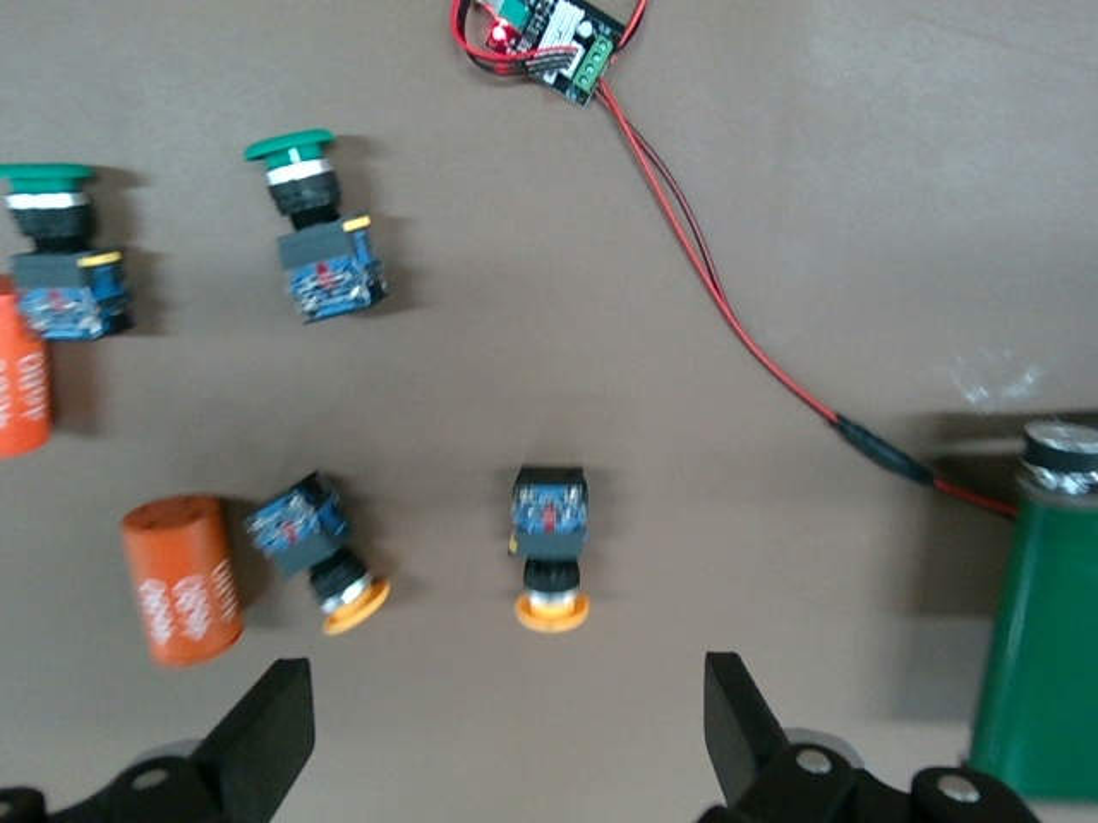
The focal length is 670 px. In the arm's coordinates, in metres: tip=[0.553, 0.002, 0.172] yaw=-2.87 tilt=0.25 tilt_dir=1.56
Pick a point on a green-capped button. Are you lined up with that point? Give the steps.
Green-capped button: at (299, 146)
Spot straight below the gripper: (558, 424)
Gap right in the image ≈ -0.104 m
Gap up in the image ≈ 0.132 m
Image right, in the arm's axes = (cos(yaw), sin(yaw)) = (cos(-2.87), sin(-2.87)) = (-0.963, -0.268)
Image up, in the arm's axes = (-sin(yaw), cos(yaw)) = (0.268, -0.963)
Move = gap right * image right + gap up * image up = -0.104 * (-0.963, -0.268) + 0.132 * (0.268, -0.963) = (0.136, -0.099) m
Goal = tip + move = (0.553, 0.002) + (0.136, -0.099) = (0.689, -0.097) m
Length of the move = sqrt(0.136^2 + (-0.099)^2) = 0.168 m
Lined up (within 0.02 m)? 0.168 >= 0.02, so no
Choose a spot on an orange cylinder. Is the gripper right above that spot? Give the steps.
Orange cylinder: at (174, 535)
Spot straight below the gripper: (558, 424)
Gap right in the image ≈ -0.189 m
Gap up in the image ≈ -0.045 m
Image right, in the arm's axes = (cos(yaw), sin(yaw)) = (cos(-2.87), sin(-2.87)) = (-0.963, -0.268)
Image up, in the arm's axes = (-sin(yaw), cos(yaw)) = (0.268, -0.963)
Move = gap right * image right + gap up * image up = -0.189 * (-0.963, -0.268) + (-0.045) * (0.268, -0.963) = (0.170, 0.094) m
Goal = tip + move = (0.553, 0.002) + (0.170, 0.094) = (0.723, 0.096) m
Length of the move = sqrt(0.170^2 + 0.094^2) = 0.194 m
Lined up (within 0.02 m)? 0.194 >= 0.02, so no
